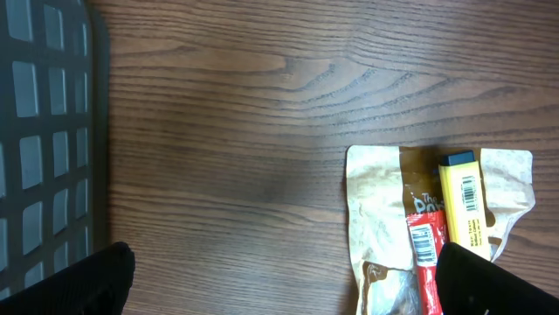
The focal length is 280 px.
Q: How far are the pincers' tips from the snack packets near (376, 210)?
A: 15.9 centimeters
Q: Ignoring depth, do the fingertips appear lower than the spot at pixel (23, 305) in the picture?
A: no
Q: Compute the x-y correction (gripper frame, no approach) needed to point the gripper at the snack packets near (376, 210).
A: right: 8.0 centimeters and down: 6.9 centimeters
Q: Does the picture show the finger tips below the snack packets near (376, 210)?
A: yes
